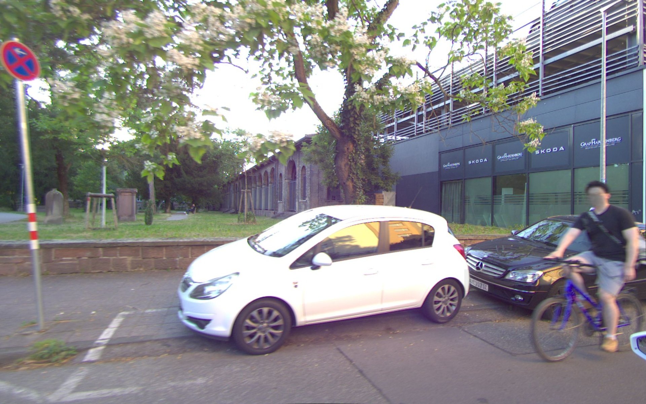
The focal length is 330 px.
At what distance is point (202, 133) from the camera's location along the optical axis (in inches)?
150

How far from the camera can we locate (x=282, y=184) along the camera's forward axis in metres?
28.6

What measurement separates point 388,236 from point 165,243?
485 centimetres

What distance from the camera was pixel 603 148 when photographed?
11363 mm

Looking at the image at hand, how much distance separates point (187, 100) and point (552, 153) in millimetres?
14143

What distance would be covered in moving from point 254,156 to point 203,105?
0.84m

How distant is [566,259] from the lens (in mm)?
3760

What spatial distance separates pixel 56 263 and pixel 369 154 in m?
14.4

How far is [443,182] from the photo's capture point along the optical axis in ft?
73.2

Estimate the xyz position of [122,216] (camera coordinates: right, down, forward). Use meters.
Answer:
(-11.58, 0.70, 18.94)

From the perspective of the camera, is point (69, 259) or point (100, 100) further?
point (69, 259)

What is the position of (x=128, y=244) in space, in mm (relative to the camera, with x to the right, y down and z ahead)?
(-3906, 770, 6548)

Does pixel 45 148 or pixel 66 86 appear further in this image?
pixel 45 148

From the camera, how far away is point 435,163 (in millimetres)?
19080

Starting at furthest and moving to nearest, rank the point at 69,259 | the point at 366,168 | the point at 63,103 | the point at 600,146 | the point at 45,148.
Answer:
1. the point at 45,148
2. the point at 366,168
3. the point at 600,146
4. the point at 69,259
5. the point at 63,103

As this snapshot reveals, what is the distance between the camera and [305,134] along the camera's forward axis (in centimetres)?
2225

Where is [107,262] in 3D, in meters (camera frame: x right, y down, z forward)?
(-4.24, 1.08, 6.44)

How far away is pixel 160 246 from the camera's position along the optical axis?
6.77 meters

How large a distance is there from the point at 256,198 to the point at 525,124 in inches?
1334

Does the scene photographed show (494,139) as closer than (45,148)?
Yes

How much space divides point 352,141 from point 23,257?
7.88 metres

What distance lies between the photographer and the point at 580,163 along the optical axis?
473 inches

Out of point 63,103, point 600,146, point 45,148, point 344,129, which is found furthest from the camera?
point 45,148
